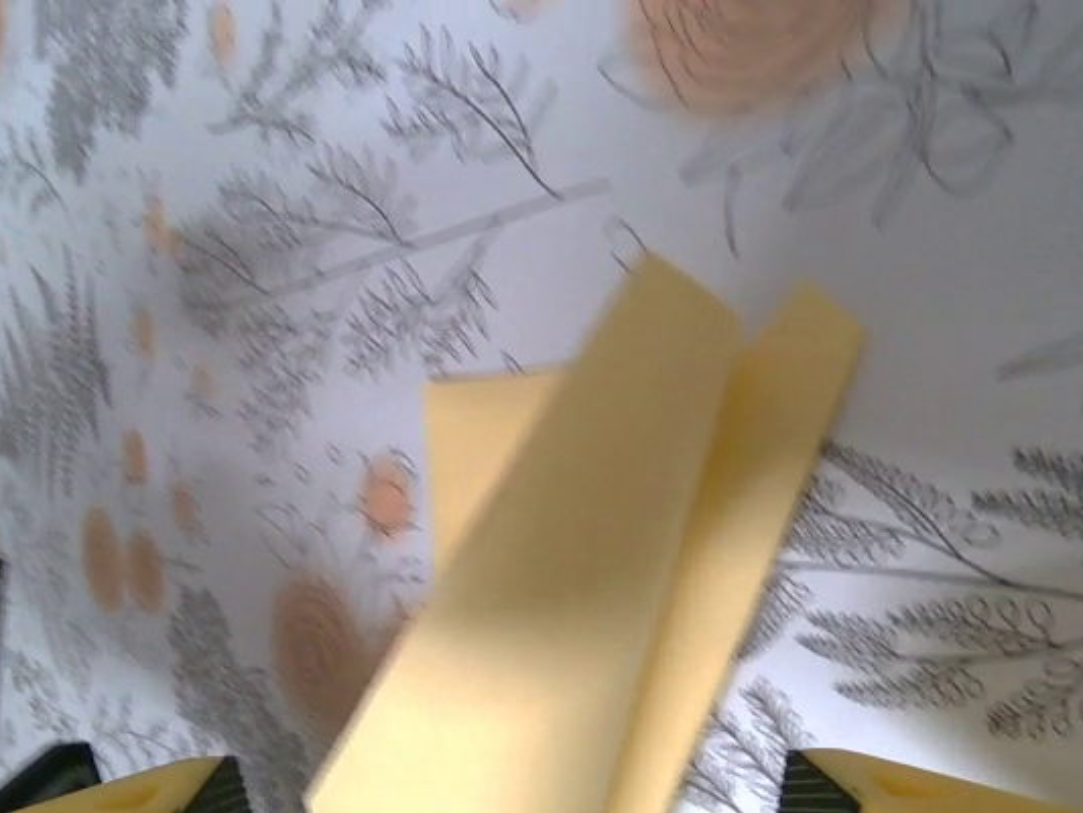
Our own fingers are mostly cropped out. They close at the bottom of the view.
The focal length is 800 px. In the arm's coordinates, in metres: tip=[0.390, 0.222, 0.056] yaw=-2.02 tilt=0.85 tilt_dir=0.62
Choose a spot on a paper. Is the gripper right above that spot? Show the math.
Paper: at (791, 377)
Going straight down, the gripper lands at: (577, 760)
Error right in the image ~ 0.015 m
Error up in the image ~ 0.048 m
Image right, in the arm's axes = (cos(yaw), sin(yaw)) = (cos(-2.02), sin(-2.02)) = (-0.434, -0.901)
Image up, in the arm's axes = (-sin(yaw), cos(yaw)) = (0.901, -0.434)
Move = error right * image right + error up * image up = 0.015 * (-0.434, -0.901) + 0.048 * (0.901, -0.434) = (0.037, -0.034) m
New position = tip + move = (0.390, 0.222) + (0.037, -0.034) = (0.427, 0.188) m
Length of the move = sqrt(0.037**2 + (-0.034)**2) = 0.050 m
Lined up (within 0.02 m)? 0.050 >= 0.02, so no
